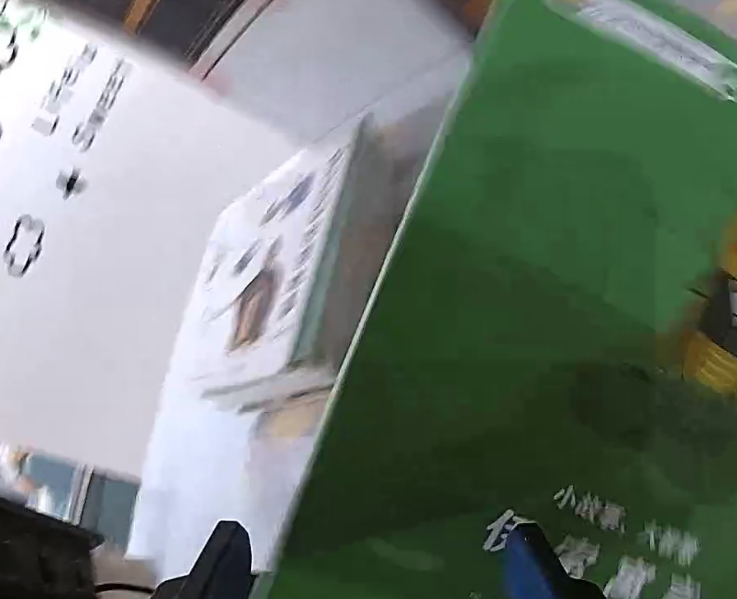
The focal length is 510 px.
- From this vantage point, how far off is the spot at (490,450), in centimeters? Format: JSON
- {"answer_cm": 12}
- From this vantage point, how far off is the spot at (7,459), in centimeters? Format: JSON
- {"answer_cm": 147}
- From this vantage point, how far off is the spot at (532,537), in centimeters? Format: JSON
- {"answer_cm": 10}
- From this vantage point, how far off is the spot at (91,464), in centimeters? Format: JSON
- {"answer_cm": 134}
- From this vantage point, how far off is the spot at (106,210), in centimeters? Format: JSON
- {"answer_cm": 153}
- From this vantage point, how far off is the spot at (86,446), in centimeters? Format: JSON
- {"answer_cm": 134}
